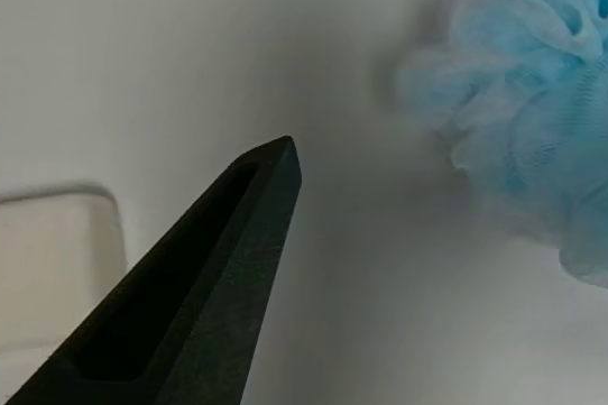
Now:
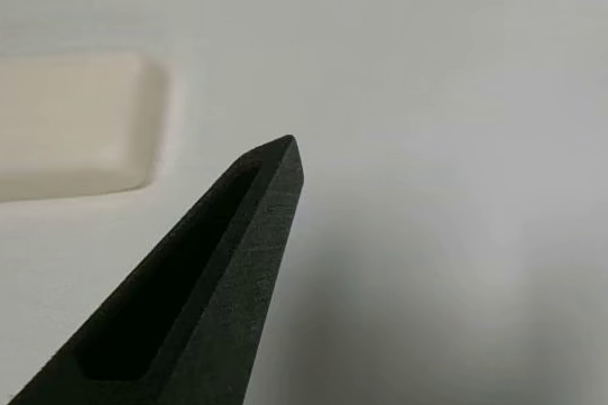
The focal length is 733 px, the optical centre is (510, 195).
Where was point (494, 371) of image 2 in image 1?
out of view
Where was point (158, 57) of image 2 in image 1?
[103, 179]
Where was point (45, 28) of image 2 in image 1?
out of view
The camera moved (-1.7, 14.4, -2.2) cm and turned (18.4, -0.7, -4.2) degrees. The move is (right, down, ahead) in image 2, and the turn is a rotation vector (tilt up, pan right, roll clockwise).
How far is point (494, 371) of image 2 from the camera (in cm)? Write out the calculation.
Match in image 1: out of view, so can't triangulate
Estimated depth ≈ 27.5 cm
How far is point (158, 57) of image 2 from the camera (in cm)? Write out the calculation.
Match in image 1: (103, 179)
Lens distortion: small
Corrected for the turn = (103, 179) rotated by (-18.4, 0.7, 4.2) degrees = (93, 389)
Parallax in y = 389 − 57 = 332 px
Pixels from centre = 389 − 195 = 194 px
Depth = (focal length × move down − pixels from centre × move ahead) / parallax = (733 × 14.4 − 194 × (-2.2)) / 332 = (10555.2 − (-426.8)) / 332 = 10982 / 332 = 33.1 cm
